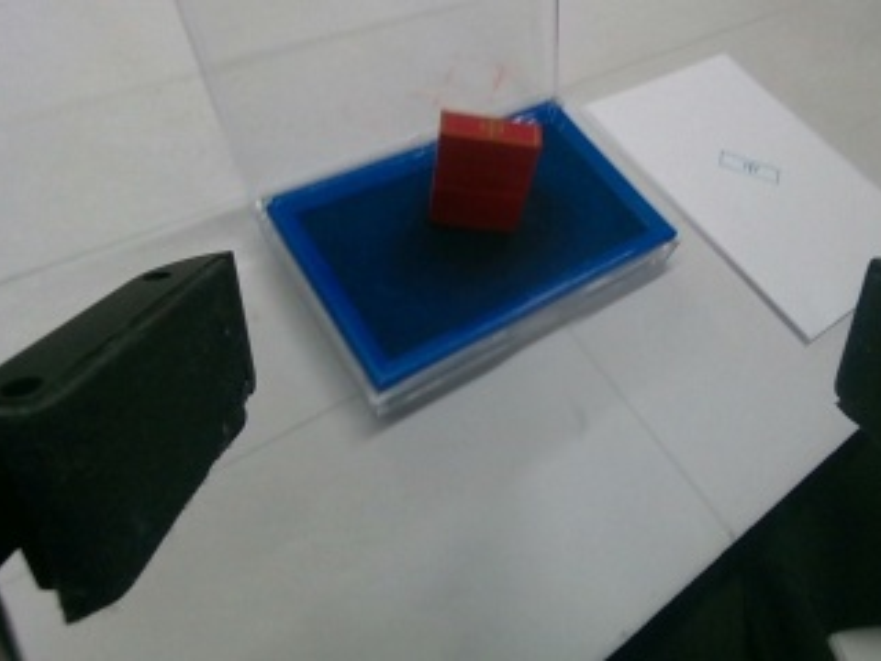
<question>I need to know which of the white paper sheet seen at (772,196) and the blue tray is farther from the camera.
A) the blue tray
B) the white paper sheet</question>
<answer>B)</answer>
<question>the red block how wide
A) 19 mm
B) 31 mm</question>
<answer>B)</answer>
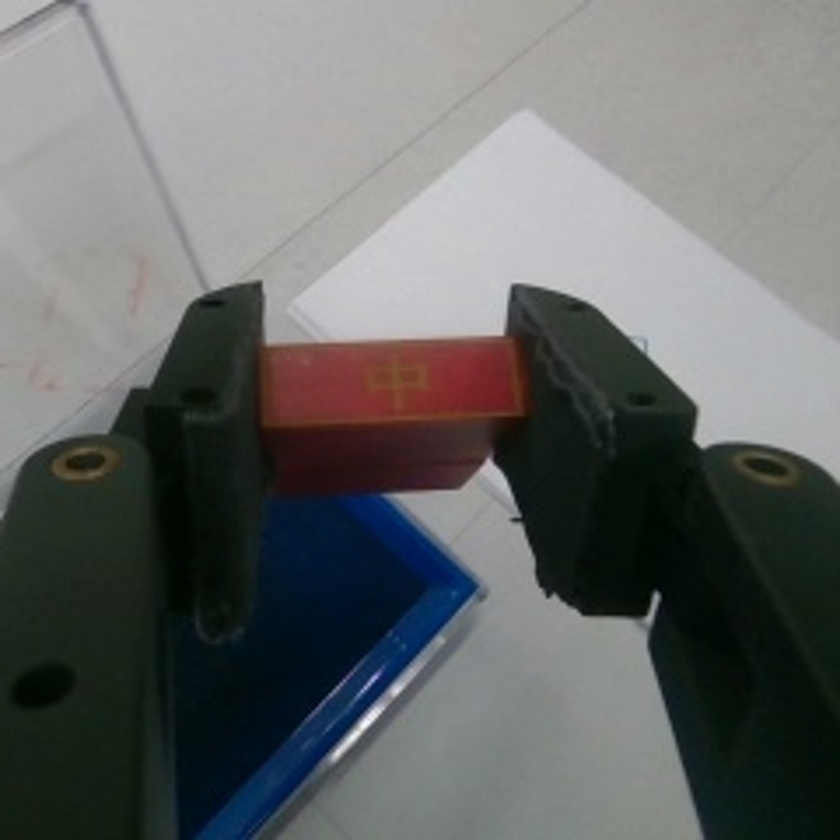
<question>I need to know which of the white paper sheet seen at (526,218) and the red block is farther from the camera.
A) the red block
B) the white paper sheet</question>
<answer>B)</answer>
